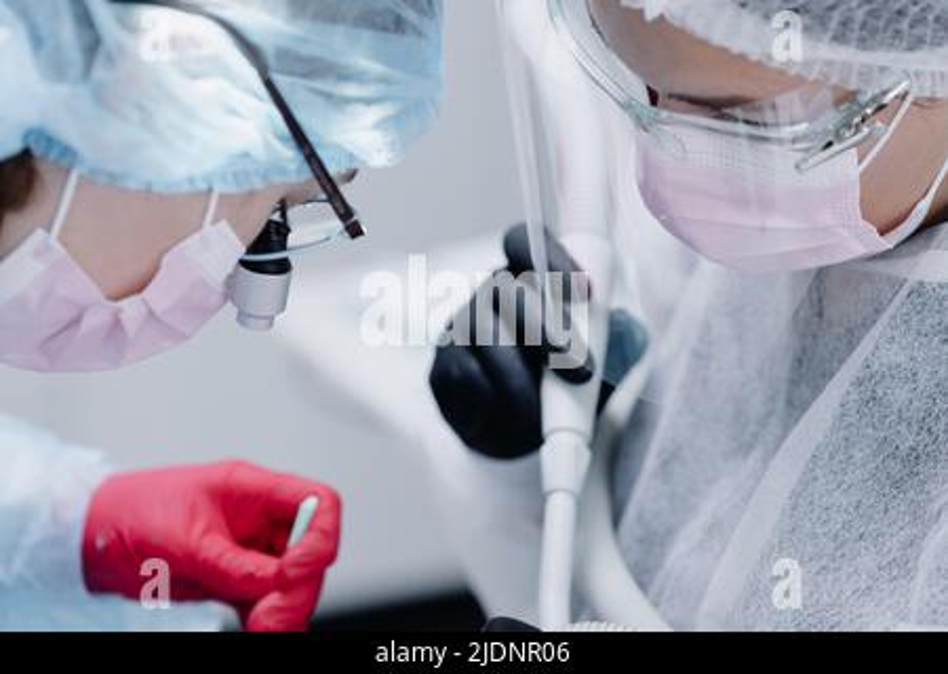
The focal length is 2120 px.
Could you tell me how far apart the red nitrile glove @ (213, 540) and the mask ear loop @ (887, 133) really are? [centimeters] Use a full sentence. As the crow flies, the red nitrile glove @ (213, 540) to the mask ear loop @ (887, 133) is 45.8 centimeters.
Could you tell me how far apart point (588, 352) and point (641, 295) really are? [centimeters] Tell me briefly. As the crow flies, point (588, 352) to point (641, 295) is 6.1 centimeters.
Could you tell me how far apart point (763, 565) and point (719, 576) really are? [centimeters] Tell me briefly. As the crow flies, point (763, 565) to point (719, 576) is 3.9 centimeters.
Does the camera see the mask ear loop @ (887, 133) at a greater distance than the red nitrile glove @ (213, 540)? no
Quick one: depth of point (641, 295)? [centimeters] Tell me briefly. Point (641, 295) has a depth from the camera of 130.1 centimeters.
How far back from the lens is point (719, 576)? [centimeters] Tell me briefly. Point (719, 576) appears at a camera distance of 119.4 centimeters.
